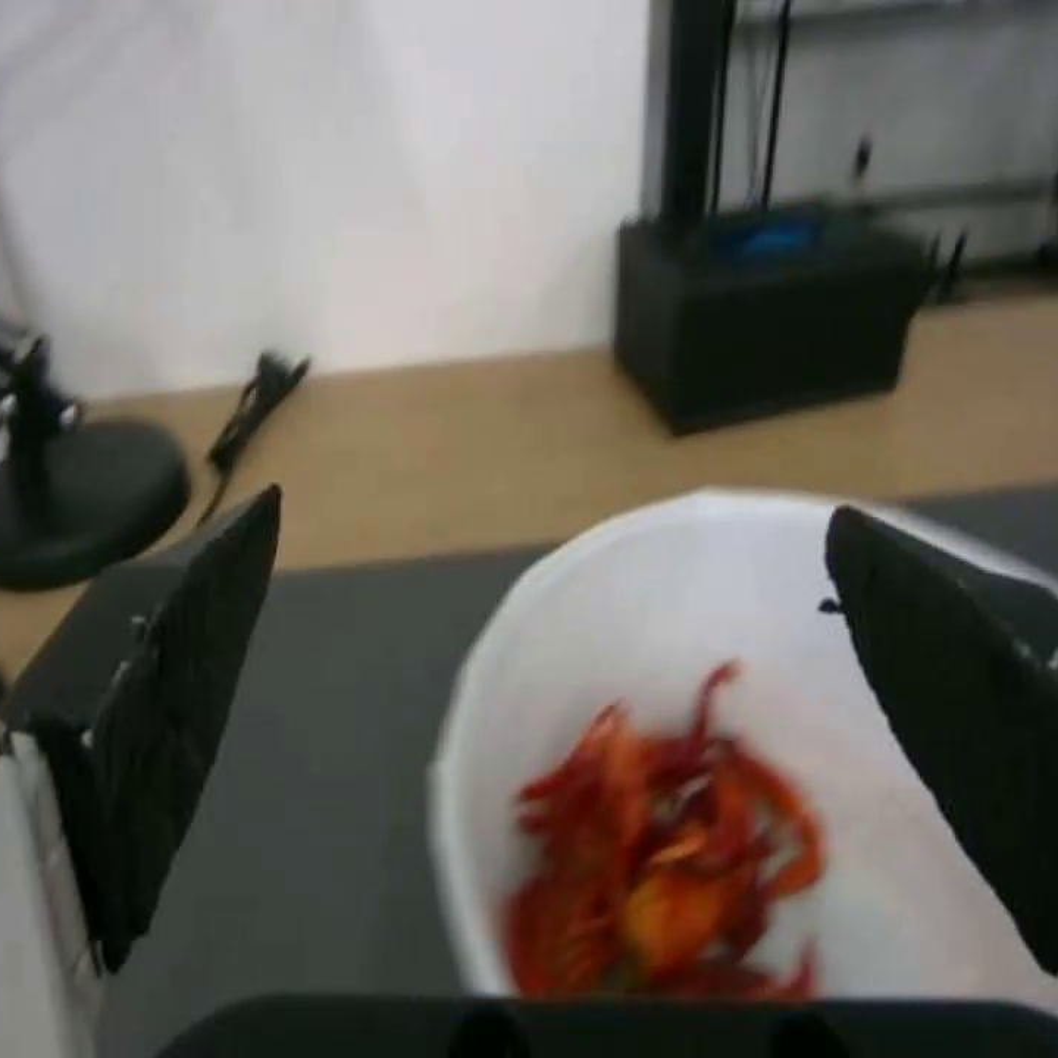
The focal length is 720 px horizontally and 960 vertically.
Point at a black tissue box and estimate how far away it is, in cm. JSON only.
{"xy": [754, 313], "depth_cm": 49.4}
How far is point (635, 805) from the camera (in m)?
0.258
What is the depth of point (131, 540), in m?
0.463
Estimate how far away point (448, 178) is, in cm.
58.6
